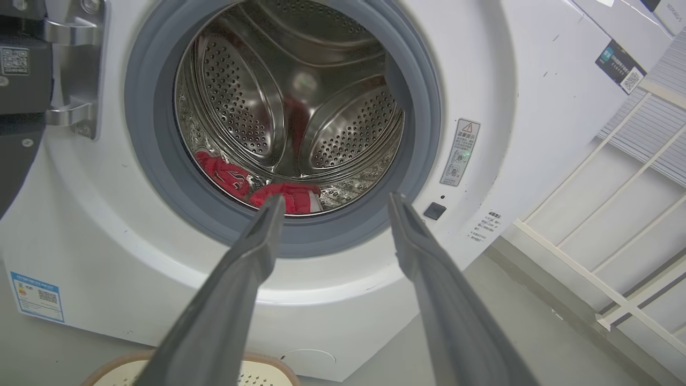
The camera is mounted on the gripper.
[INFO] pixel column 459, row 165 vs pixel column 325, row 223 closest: pixel column 459, row 165
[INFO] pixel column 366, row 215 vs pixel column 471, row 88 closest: pixel column 471, row 88
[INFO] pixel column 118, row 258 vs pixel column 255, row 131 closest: pixel column 118, row 258
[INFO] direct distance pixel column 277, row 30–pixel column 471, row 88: 19.4 inches
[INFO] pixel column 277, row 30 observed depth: 23.2 inches
